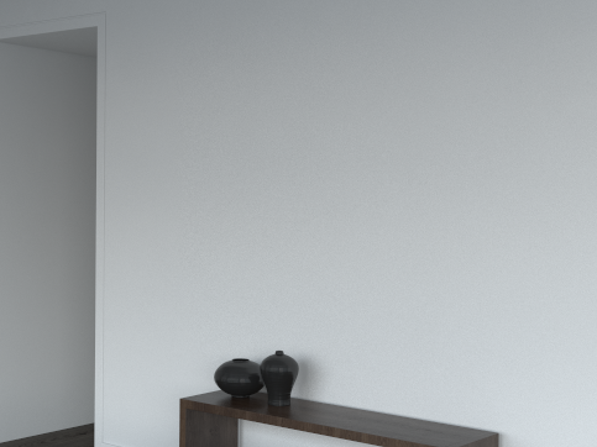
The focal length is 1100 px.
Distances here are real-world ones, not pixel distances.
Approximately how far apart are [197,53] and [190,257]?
1.02 m

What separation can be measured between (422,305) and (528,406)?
592mm

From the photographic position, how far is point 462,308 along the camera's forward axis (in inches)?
181

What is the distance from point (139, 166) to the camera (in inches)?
223

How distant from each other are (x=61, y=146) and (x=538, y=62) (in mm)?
3504

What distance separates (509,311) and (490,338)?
143 millimetres

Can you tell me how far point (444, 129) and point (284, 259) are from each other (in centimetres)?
100

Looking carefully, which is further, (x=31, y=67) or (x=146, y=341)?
(x=31, y=67)

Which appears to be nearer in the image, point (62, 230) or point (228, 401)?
point (228, 401)

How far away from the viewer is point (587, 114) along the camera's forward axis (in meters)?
4.26

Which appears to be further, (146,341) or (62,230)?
(62,230)

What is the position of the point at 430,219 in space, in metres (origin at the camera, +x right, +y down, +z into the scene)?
(0.55, -0.02, 4.66)

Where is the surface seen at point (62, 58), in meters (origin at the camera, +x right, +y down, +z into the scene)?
(-1.50, -1.05, 6.86)

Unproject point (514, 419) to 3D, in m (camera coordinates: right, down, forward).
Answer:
(0.84, 0.77, 4.47)

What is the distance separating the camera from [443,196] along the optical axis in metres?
4.62

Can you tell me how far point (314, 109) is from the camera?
500cm

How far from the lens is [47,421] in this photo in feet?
22.5

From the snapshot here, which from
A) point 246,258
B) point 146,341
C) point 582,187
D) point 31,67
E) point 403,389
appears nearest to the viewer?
point 582,187

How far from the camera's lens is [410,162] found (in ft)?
15.5

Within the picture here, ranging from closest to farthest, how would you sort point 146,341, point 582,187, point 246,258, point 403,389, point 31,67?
point 582,187 < point 403,389 < point 246,258 < point 146,341 < point 31,67

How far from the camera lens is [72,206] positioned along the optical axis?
697 cm

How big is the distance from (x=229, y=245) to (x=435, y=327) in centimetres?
116

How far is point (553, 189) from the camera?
14.3 feet
